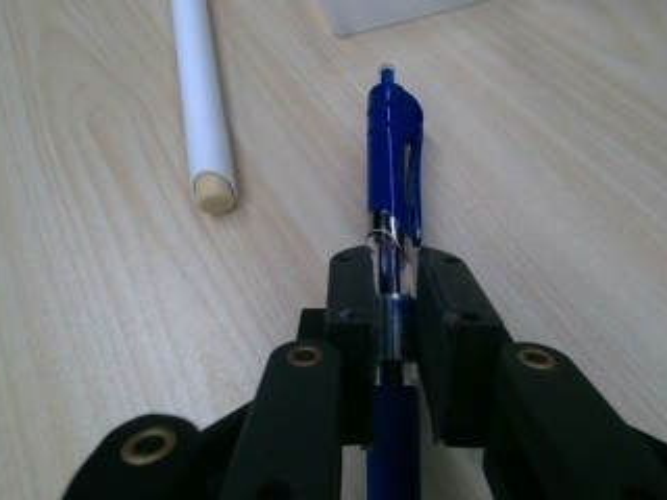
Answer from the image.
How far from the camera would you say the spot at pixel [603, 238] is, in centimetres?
Roughly 12.5 cm from the viewpoint.
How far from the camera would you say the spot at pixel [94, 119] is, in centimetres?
Roughly 15.7 cm from the viewpoint.
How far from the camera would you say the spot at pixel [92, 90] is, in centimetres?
Roughly 16.3 cm from the viewpoint.
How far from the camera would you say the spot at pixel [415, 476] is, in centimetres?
Roughly 8.3 cm from the viewpoint.
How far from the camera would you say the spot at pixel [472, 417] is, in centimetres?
Roughly 7.3 cm from the viewpoint.
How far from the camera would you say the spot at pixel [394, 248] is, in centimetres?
Roughly 10.0 cm from the viewpoint.
